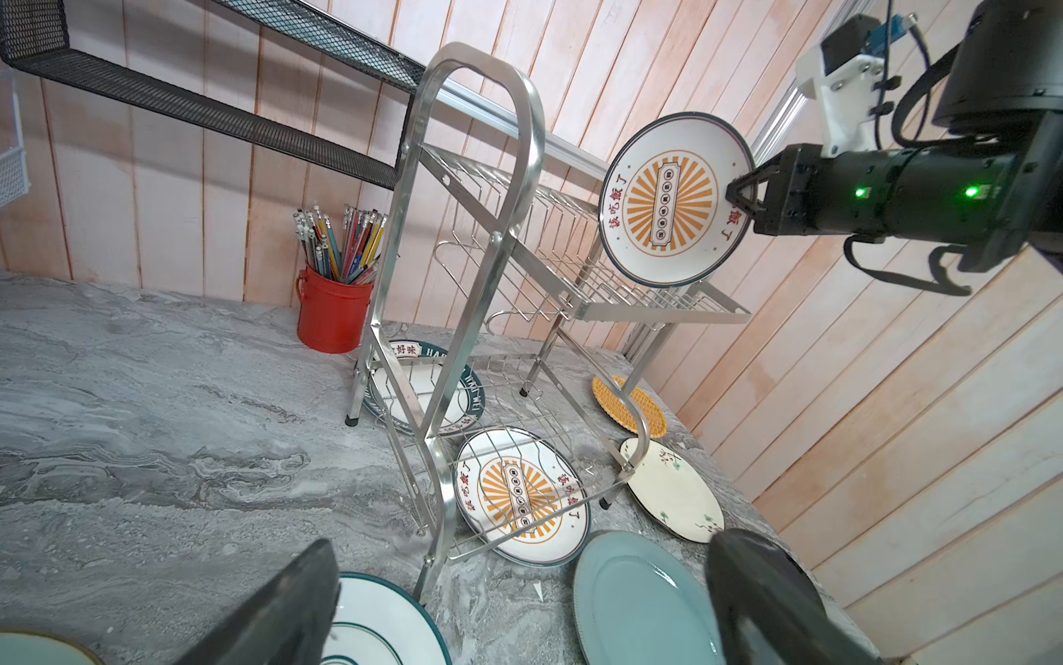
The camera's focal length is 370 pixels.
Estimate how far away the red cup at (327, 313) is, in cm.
55.5
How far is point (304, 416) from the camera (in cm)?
46.5
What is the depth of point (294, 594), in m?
0.076
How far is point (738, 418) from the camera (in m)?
0.846
